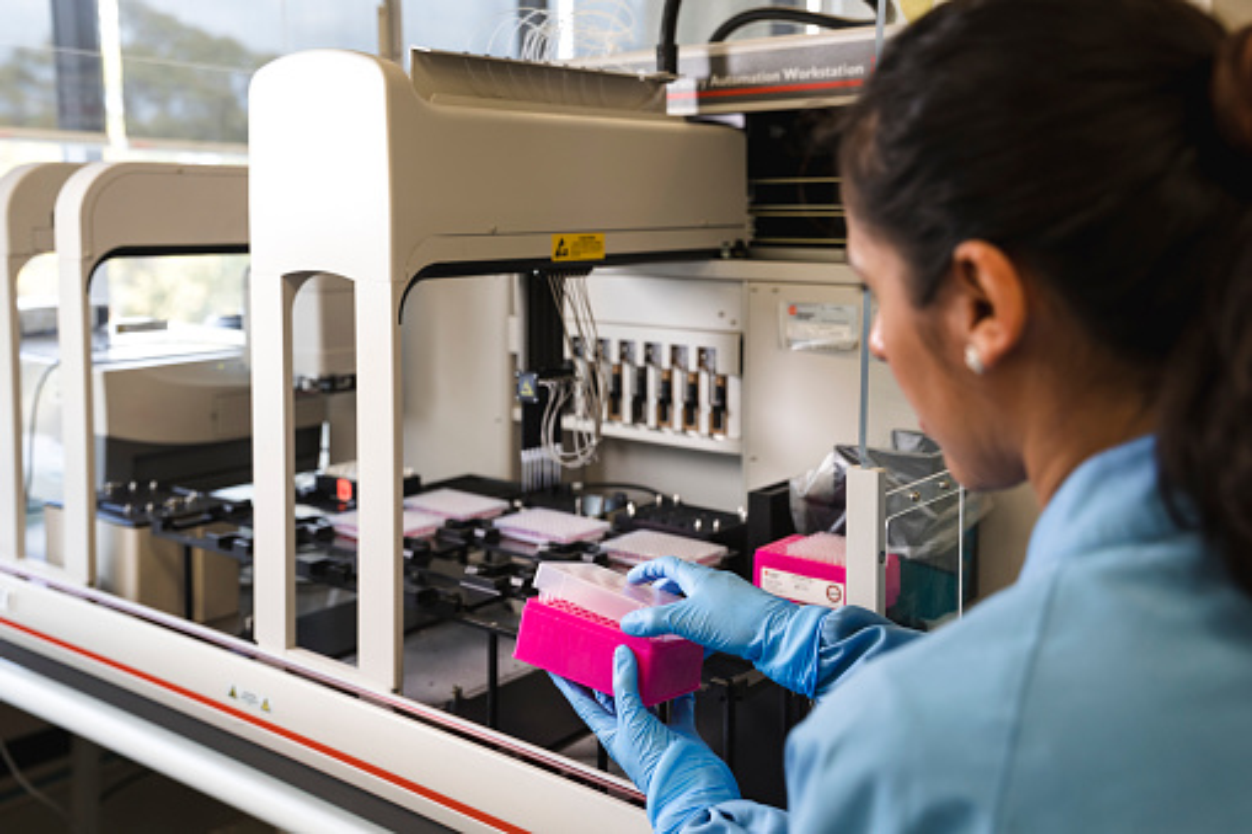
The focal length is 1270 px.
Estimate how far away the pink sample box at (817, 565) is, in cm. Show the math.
Edge pixels: (753, 559), (900, 579)
Physical span ≈ 18.1 cm
Span in pixels = √((900 - 753)² + (579 - 559)²) = 148 px
Depth = focal length × physical span / span in pixels = 1270 × 18.1 / 148 = 155.3 cm
